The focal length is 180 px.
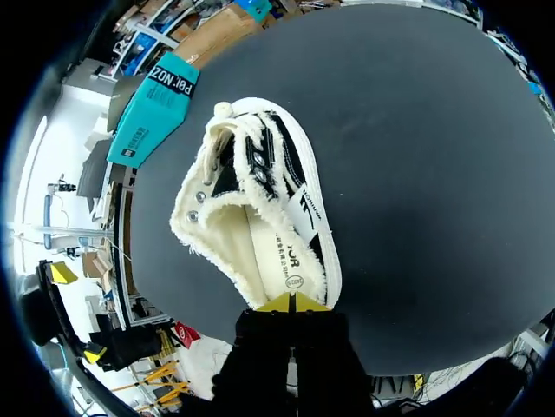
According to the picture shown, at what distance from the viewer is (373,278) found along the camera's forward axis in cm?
15.3

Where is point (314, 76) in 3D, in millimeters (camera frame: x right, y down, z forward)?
(36, -201, 194)

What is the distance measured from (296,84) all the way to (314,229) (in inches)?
8.31

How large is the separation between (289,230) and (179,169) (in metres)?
0.32

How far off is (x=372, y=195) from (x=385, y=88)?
13.9 cm

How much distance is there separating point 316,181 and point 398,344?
0.630 ft

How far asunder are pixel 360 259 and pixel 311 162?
10.4cm

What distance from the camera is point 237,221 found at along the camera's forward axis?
0.15 metres

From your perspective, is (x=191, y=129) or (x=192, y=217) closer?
(x=192, y=217)

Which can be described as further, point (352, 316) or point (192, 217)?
point (352, 316)

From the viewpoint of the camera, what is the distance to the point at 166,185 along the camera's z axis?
33.2cm

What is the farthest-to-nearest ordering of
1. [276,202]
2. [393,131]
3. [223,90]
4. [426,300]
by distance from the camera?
1. [223,90]
2. [393,131]
3. [426,300]
4. [276,202]

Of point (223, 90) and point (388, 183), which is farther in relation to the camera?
point (223, 90)

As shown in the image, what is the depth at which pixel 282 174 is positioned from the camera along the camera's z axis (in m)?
0.14

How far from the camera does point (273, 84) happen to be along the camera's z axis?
22.4 cm

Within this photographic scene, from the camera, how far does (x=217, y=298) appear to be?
0.773 feet

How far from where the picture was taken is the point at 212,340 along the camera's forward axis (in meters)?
1.35

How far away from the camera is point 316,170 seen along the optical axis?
0.18 meters

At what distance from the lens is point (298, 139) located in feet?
0.54

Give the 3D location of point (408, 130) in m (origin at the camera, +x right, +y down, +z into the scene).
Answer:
(0.124, -0.094, 0.143)

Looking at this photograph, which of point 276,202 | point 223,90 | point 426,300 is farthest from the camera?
point 223,90

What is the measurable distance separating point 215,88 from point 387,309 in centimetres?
48.1

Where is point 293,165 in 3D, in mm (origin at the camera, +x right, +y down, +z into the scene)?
(4, -48, 153)
